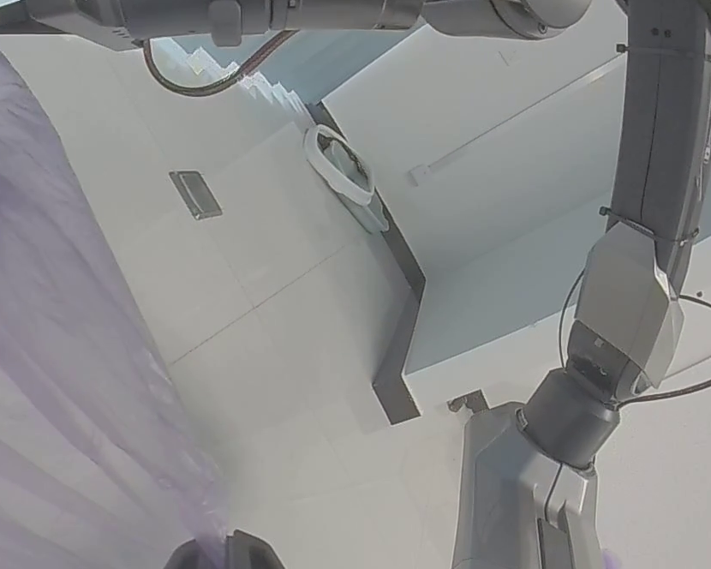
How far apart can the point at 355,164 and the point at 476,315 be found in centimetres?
97.3

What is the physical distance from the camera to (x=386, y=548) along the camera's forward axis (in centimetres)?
93.1

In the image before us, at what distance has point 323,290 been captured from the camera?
1255 millimetres

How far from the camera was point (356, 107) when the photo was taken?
208.8cm

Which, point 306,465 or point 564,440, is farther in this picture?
point 306,465

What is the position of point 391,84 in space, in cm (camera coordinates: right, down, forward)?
(20.1, -91.7, 202.7)

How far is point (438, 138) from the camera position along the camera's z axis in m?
2.060

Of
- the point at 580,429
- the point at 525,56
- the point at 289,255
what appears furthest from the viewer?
the point at 525,56

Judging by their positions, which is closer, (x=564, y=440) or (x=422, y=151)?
(x=564, y=440)

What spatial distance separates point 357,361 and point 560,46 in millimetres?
1646

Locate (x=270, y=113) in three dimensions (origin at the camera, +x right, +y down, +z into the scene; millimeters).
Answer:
(-300, -657, 1636)

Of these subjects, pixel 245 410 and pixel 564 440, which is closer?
pixel 564 440

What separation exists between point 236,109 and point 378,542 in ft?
4.235

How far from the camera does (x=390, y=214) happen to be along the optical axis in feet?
7.154

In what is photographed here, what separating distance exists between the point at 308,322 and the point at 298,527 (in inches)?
19.84

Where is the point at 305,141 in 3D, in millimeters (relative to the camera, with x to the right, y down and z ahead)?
(-188, -587, 1804)

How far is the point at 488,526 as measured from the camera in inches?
12.32

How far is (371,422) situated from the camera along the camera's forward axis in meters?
1.141

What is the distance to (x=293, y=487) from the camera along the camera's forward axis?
738 millimetres

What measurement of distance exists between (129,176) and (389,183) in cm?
156.0

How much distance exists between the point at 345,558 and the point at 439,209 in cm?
166.2

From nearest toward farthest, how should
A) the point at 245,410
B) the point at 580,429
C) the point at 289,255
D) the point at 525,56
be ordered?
the point at 580,429 < the point at 245,410 < the point at 289,255 < the point at 525,56

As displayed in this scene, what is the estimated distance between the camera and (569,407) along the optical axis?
1.276 ft
